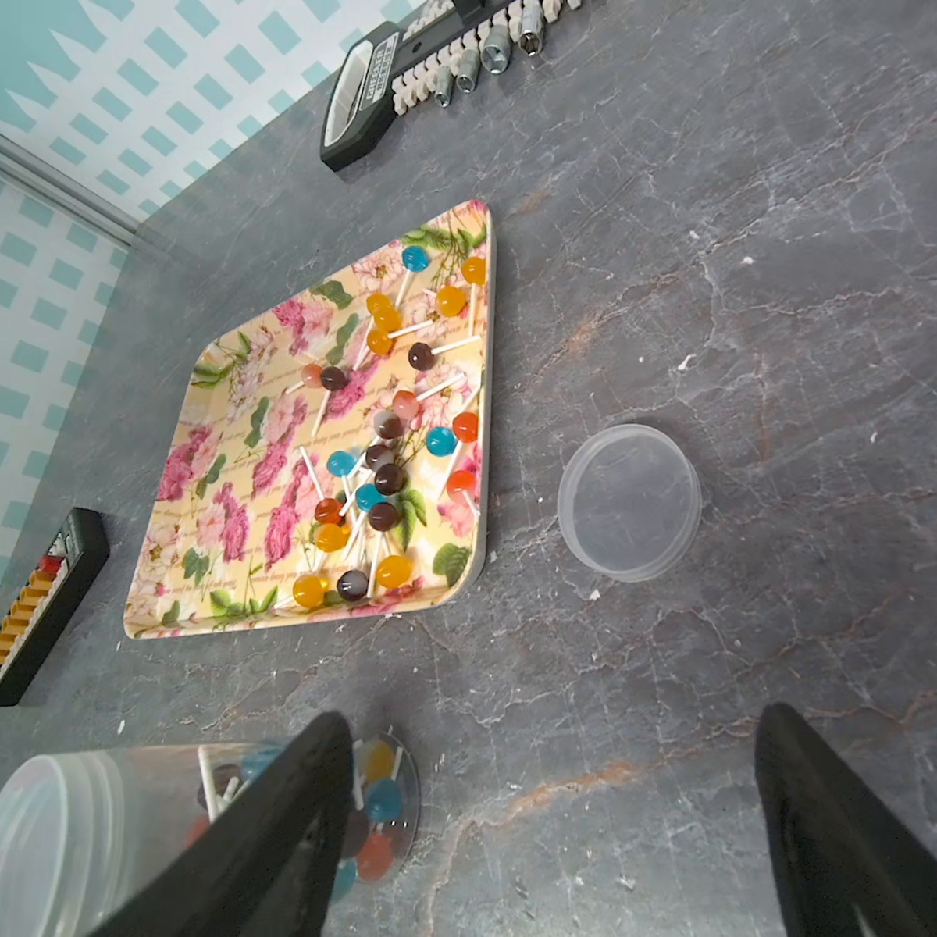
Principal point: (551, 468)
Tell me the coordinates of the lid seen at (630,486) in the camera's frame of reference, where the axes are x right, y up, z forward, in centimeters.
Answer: 3.2, -1.1, 20.5
